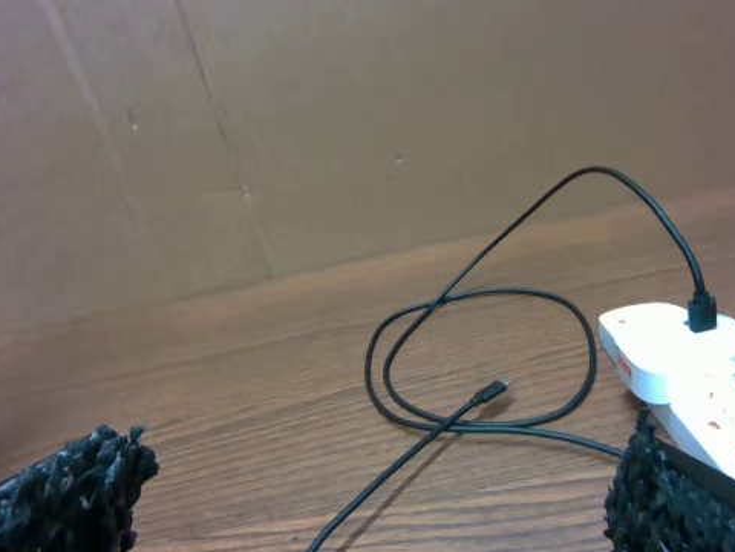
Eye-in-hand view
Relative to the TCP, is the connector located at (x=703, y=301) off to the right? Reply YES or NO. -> YES.
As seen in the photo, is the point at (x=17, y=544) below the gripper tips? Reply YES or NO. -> YES.
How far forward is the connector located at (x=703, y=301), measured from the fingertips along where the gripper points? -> ~17.9 cm.
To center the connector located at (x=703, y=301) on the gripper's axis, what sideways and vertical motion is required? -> 18.2 cm right and 6.0 cm down.
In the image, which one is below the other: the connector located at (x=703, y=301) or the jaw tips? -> The jaw tips.
